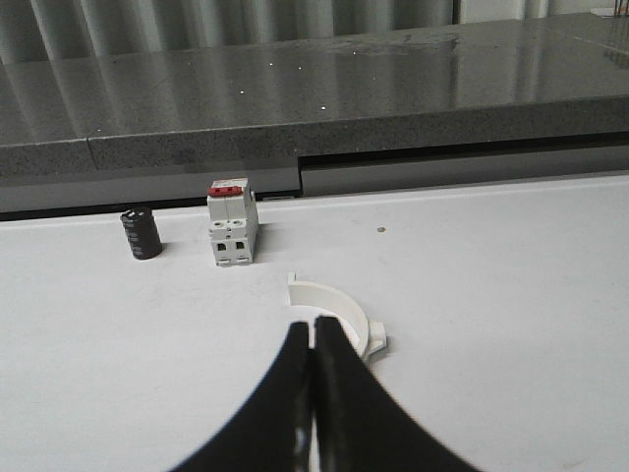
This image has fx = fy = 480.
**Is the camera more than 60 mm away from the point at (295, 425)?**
Yes

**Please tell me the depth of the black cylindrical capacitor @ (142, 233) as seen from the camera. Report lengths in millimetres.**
482 mm

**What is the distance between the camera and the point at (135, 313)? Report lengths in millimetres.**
420 mm

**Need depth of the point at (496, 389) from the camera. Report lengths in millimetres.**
315 mm

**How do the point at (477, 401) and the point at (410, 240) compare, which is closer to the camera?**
The point at (477, 401)

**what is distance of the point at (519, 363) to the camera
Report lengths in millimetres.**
333 mm

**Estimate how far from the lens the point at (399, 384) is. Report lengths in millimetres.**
325 mm

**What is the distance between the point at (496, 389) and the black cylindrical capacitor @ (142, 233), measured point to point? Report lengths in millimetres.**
347 mm

